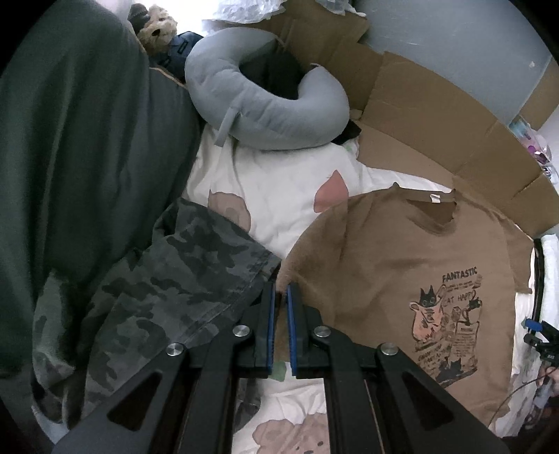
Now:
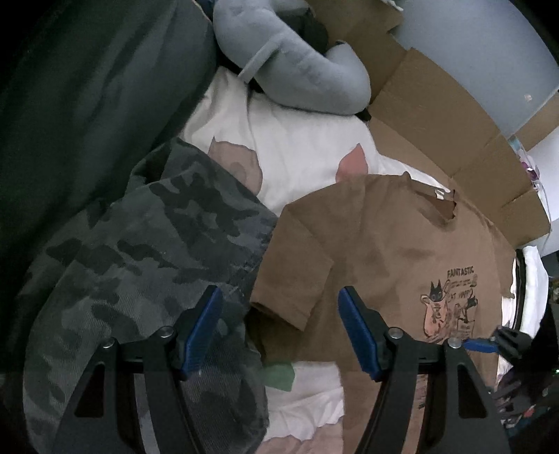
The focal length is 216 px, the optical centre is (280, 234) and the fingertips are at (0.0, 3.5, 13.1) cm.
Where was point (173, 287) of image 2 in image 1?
[186, 307]
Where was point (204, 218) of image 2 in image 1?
[207, 257]
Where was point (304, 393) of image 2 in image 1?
[296, 385]
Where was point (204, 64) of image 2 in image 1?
[188, 132]
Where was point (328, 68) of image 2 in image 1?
[290, 113]
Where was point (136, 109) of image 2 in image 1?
[144, 185]
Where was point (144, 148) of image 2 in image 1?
[159, 209]
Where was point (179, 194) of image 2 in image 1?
[186, 243]
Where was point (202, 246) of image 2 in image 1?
[208, 276]
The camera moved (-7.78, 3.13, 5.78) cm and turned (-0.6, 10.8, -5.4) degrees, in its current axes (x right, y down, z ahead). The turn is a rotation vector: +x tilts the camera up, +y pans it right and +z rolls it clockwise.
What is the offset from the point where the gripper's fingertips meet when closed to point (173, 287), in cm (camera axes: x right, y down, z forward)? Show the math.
Match in image 1: (186, 307)
Lens distortion: too large to triangulate
Depth ≈ 14.3 cm
Right of the camera ≈ -8.0 cm
Down from the camera ≈ 3.9 cm
From the fingertips = (right, down, depth) - fingertips = (-8.0, 3.9, 14.3) - (0.0, 3.5, 13.1) = (-8.0, 0.4, 1.2) cm
Between the fingers? no
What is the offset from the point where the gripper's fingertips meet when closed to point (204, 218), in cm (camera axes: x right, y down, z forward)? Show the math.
Match in image 1: (207, 257)
Lens distortion: small
Corrected for the turn = (207, 257) rotated by (0.6, -10.8, 5.4) degrees = (156, 247)
Disparity in x = 156 - 204 = -48 px
Pixels from centre = 156 - 280 = -124 px
Depth = (focal length × move right - pixels from centre × move ahead) / disparity = (216 × (-7.78) - (-124) × 5.78) / (-48) = (-1680.48 - (-716.72)) / (-48) = -963.76 / (-48) = 20.1 cm
Right of the camera ≈ -7.4 cm
Down from the camera ≈ -1.5 cm
From the fingertips = (right, down, depth) - fingertips = (-7.4, -1.5, 20.1) - (0.0, 3.5, 13.1) = (-7.4, -5.0, 7.0) cm
Between the fingers? no
